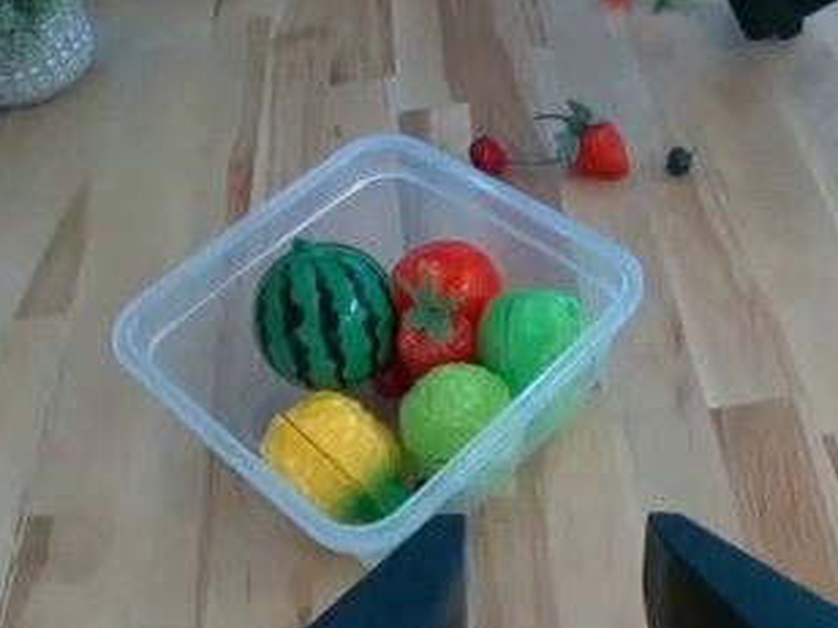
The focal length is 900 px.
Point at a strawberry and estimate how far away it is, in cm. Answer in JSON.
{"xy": [602, 156], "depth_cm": 49.8}
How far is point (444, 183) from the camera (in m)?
0.430
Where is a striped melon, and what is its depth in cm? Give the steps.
Pixel: (325, 314)
Edge pixels: (315, 387), (333, 244)
Size in the image = sqrt((333 - 315)**2 + (387 - 244)**2) = 144 px
Actual size ~ 6.1 cm
Distance = focal length * actual size / size in the image = 900 * 6.1 / 144 = 38.1 cm
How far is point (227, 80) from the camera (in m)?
0.612
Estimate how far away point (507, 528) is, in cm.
37.5
